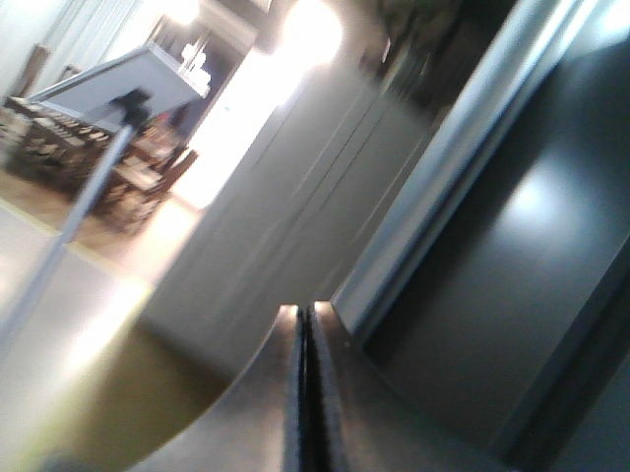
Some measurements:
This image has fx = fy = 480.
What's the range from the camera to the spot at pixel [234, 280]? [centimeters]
About 260.7 cm
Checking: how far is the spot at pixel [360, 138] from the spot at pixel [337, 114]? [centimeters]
About 17.1 cm
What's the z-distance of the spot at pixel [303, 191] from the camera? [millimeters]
About 2535 mm
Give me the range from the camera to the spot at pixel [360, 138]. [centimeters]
About 249.8 cm
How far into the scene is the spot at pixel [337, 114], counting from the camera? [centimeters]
About 248.5 cm
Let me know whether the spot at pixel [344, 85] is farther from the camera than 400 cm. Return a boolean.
False
